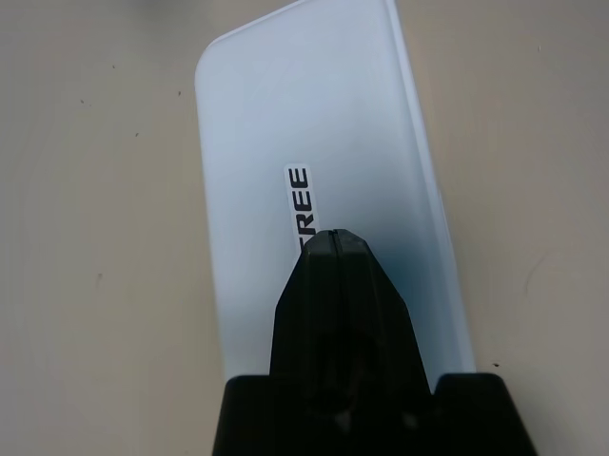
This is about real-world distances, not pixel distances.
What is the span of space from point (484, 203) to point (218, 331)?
112mm

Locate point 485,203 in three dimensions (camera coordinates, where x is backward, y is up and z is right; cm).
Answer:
(-12.6, 0.9, 6.0)

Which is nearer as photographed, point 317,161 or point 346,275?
point 346,275

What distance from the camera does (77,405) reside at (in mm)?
174

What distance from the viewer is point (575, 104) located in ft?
0.394

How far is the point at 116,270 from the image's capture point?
17.6cm

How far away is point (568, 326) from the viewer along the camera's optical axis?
113 mm

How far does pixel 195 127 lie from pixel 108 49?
78 millimetres

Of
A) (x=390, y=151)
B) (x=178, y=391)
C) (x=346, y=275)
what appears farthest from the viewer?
(x=178, y=391)

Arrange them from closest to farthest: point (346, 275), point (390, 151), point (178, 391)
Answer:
point (346, 275) → point (390, 151) → point (178, 391)

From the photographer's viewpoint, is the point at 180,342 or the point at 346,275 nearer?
the point at 346,275

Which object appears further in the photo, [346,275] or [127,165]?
[127,165]

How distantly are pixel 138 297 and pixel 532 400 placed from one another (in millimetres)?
156

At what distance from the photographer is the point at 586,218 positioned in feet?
0.378

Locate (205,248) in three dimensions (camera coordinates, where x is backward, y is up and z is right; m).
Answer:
(-0.161, -0.008, -0.043)

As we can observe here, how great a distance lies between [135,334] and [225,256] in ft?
0.201

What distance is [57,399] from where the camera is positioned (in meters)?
0.179

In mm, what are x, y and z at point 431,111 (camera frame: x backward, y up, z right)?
(-136, 43, 46)

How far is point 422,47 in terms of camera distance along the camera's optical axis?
0.140 m

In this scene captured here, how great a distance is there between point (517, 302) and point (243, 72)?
13.2 centimetres

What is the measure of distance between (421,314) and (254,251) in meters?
0.062

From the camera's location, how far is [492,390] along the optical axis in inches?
2.46

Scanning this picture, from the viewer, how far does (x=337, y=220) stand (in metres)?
0.127
